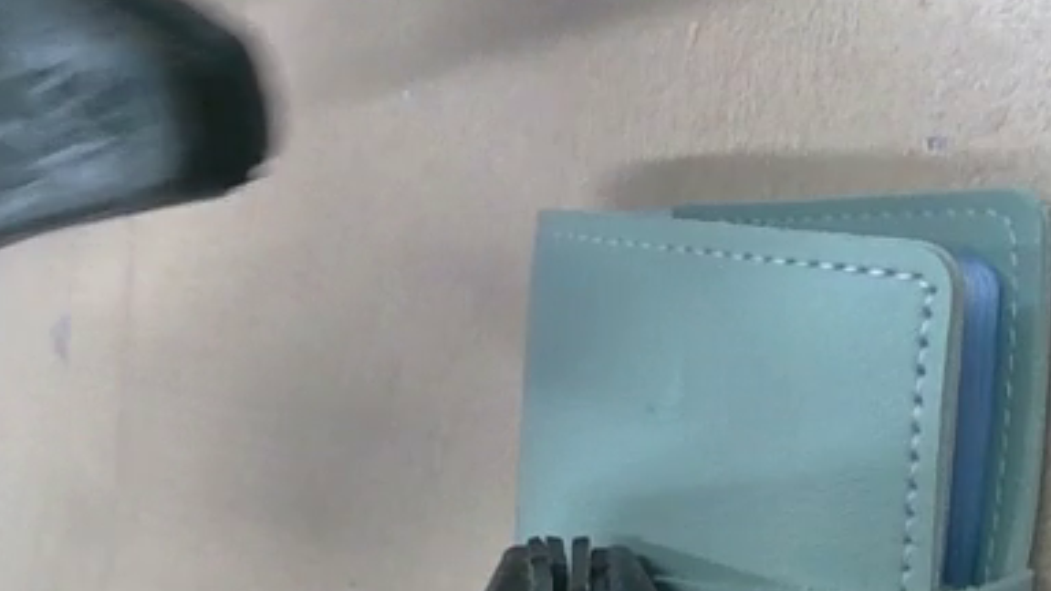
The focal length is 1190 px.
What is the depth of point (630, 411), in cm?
14.4
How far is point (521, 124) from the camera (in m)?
0.19
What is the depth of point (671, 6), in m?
0.17
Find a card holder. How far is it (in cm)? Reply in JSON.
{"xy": [789, 351], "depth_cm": 12.7}
